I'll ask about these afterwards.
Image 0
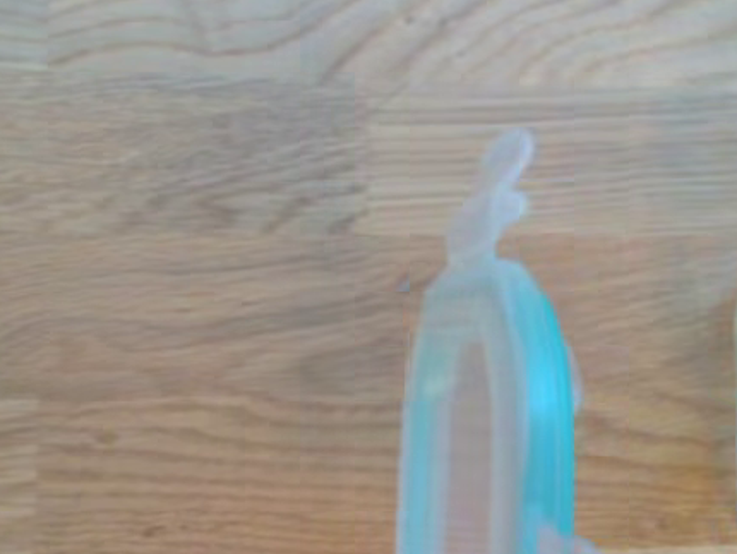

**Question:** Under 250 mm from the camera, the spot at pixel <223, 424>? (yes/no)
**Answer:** no

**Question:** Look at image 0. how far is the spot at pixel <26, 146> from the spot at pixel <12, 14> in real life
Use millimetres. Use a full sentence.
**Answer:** The real-world distance between the spot at pixel <12, 14> and the spot at pixel <26, 146> is approximately 42 mm.

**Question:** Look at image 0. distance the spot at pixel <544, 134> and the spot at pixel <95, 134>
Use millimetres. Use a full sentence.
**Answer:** The vector from the spot at pixel <544, 134> to the spot at pixel <95, 134> has a length of 147 mm.

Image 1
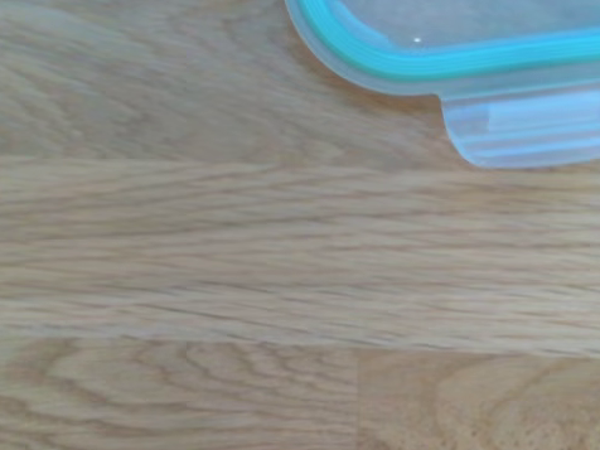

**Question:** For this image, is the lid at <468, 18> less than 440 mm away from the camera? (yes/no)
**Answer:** yes

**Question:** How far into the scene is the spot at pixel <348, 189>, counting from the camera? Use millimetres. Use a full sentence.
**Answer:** The distance from the camera to the spot at pixel <348, 189> is 215 mm.

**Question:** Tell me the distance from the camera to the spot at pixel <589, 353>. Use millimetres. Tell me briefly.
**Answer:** The spot at pixel <589, 353> sits 214 mm from the camera.

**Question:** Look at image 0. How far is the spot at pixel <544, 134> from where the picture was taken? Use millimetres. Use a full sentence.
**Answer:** The camera is separated from the spot at pixel <544, 134> by 347 mm.

